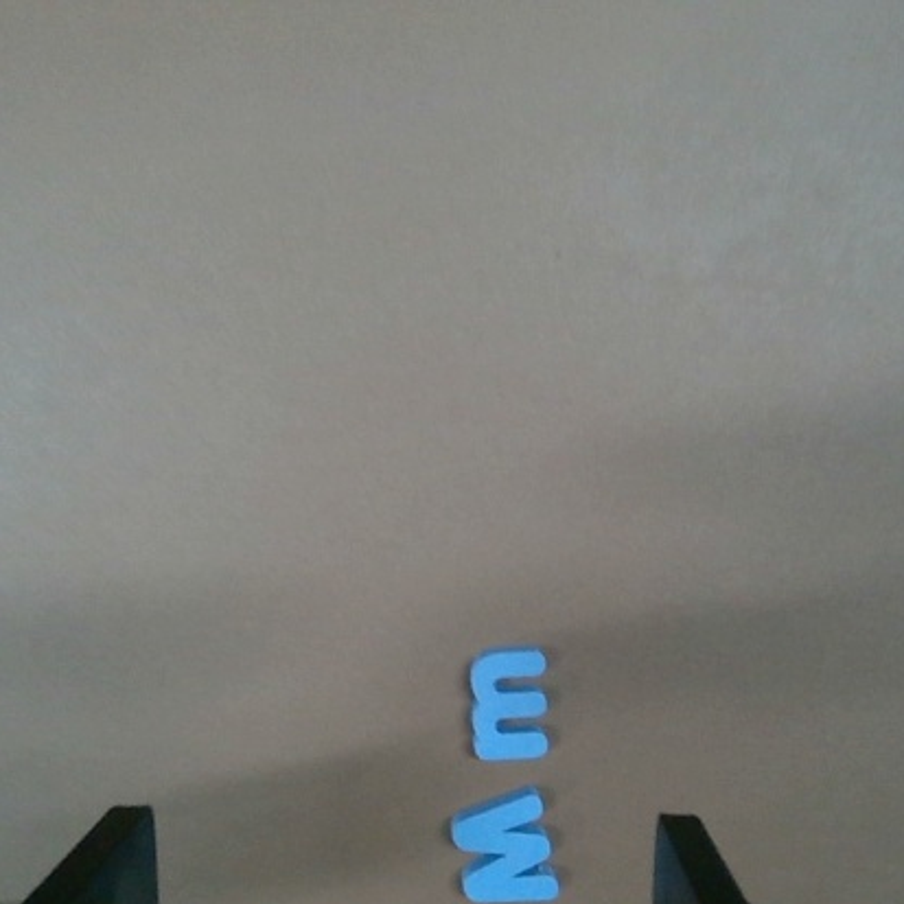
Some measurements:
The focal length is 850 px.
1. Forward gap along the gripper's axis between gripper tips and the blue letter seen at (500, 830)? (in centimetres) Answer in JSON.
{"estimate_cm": 11.6}
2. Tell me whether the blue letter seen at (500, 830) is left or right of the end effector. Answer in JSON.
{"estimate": "right"}
